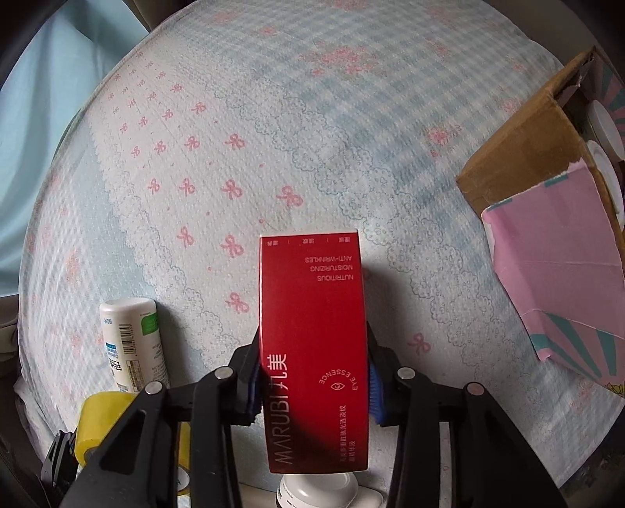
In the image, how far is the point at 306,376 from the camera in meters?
0.08

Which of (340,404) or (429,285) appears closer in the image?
(340,404)

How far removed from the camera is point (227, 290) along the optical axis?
0.495ft

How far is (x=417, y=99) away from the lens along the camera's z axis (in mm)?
128

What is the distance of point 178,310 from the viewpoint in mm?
158

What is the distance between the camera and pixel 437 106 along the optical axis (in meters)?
0.13

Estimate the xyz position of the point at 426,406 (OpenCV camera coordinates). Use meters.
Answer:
(0.035, 0.043, 0.059)

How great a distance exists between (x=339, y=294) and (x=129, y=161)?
0.776 feet

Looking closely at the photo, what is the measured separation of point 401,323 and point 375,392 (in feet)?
0.22

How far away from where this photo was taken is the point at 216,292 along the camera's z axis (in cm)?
15.2

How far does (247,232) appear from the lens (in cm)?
14.7

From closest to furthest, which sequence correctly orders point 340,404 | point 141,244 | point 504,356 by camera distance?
point 340,404, point 504,356, point 141,244

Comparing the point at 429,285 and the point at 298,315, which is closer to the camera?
the point at 298,315

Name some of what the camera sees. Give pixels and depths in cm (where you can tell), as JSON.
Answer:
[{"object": "white bottle", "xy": [131, 344], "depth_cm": 12.5}, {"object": "cardboard box", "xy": [547, 219]}, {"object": "red box", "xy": [313, 348], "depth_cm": 8.5}]

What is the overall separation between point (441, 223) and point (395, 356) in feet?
0.29

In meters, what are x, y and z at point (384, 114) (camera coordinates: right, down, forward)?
(0.048, -0.102, 0.132)

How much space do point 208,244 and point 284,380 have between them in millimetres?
108

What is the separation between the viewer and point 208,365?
156 millimetres
